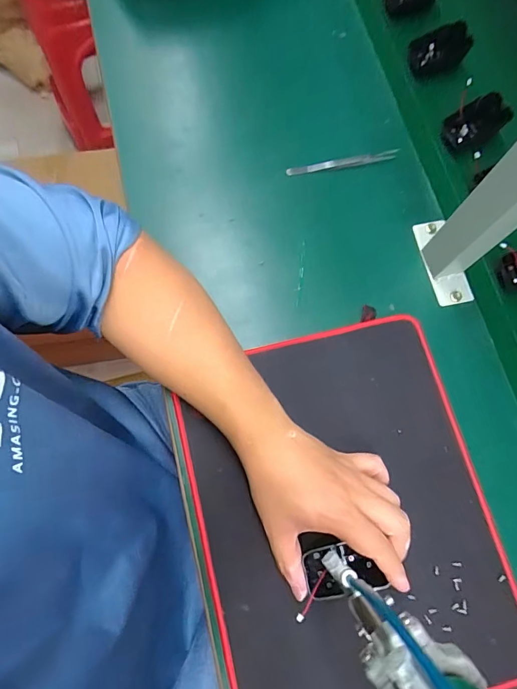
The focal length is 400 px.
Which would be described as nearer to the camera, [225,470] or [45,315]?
[45,315]

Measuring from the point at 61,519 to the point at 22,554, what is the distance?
38 millimetres

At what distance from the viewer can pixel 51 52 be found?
0.942 meters

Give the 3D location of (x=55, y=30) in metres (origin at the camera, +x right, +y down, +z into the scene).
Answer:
(-0.434, -0.673, 0.860)

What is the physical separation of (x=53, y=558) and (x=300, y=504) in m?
0.172

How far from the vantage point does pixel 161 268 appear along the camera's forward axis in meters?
0.349

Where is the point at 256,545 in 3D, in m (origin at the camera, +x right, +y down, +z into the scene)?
(-0.002, 0.182, 0.364)

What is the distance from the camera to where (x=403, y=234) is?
453 mm

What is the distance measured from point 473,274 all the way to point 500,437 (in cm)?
17.6

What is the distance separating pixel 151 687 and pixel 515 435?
0.415 metres

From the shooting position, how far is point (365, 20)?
500 millimetres

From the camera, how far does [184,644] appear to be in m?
0.419

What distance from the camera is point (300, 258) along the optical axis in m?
0.441

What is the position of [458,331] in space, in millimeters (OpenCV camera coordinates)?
(221, -14, 444)

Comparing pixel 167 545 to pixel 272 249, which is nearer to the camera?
pixel 167 545

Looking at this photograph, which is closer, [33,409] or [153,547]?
[33,409]

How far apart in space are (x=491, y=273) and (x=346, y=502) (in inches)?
11.76

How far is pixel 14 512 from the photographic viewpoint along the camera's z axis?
21.4cm

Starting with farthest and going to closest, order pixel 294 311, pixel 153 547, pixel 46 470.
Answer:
pixel 294 311
pixel 153 547
pixel 46 470

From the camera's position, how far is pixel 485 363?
43.4 cm

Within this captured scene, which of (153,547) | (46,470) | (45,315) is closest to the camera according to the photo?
(46,470)

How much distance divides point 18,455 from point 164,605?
0.240 m

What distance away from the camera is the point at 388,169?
46.4 centimetres
